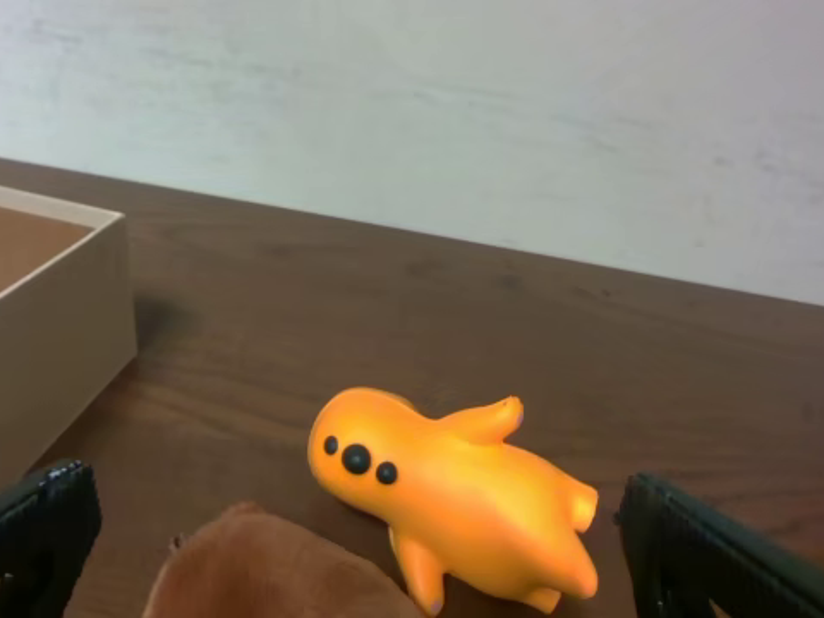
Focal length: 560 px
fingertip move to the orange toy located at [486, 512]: 5.6 centimeters to the right, 10.6 centimeters down, 10.6 centimeters forward
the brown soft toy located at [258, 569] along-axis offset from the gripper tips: 6.6 centimeters
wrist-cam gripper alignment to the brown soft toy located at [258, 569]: 3.4 centimeters to the left, 9.2 centimeters down
